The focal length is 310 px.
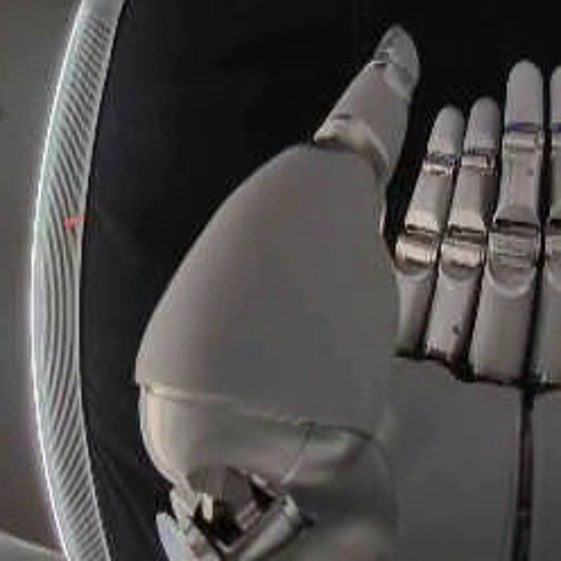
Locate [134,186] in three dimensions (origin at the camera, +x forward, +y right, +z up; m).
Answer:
(1.066, -0.542, 0.243)

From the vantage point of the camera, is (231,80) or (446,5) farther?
(231,80)

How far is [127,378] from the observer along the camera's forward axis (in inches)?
42.53

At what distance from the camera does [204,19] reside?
2.902 ft

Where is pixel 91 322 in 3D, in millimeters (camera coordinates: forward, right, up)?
(1258, -815, -181)

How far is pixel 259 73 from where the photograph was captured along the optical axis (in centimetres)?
74.3

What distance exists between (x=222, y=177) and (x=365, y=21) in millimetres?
486

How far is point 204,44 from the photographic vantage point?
87.7 centimetres

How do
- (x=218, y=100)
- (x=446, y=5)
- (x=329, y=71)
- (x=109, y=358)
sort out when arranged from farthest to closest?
(x=109, y=358), (x=218, y=100), (x=329, y=71), (x=446, y=5)

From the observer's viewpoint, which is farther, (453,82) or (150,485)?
(150,485)

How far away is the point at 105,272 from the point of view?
46.51 inches

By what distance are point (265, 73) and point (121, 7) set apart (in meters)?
1.226

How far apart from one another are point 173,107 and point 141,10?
0.642 m

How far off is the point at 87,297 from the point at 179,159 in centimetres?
76.1

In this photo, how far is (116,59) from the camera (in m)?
1.259

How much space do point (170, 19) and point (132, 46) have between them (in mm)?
297

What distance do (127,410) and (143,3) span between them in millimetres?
1384

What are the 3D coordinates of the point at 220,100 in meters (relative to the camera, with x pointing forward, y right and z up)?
(0.823, -0.188, 0.401)

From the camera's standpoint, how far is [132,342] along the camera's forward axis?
1057 mm

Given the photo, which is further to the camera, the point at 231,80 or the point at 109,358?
the point at 109,358

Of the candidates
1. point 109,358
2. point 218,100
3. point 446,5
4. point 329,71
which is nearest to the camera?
point 446,5

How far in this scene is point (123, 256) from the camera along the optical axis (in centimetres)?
109.9

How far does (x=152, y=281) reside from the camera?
3.229 feet
